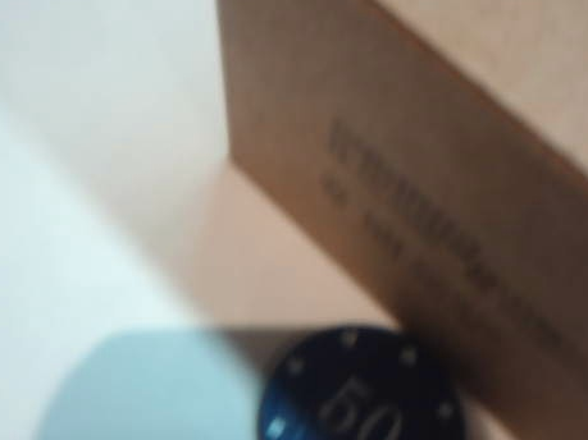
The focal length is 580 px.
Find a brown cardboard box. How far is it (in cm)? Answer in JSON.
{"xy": [507, 204], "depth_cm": 6.8}
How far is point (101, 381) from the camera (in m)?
0.109
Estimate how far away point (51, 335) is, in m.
0.112
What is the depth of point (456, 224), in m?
0.079
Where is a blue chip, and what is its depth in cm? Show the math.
Pixel: (363, 418)
Edges: (259, 421), (464, 433)
Size in the image = sqrt((464 - 259)^2 + (433 - 421)^2) = 205 px
Actual size ≈ 3.8 cm
Depth = focal length * actual size / size in the image = 580 * 3.8 / 205 = 10.8 cm
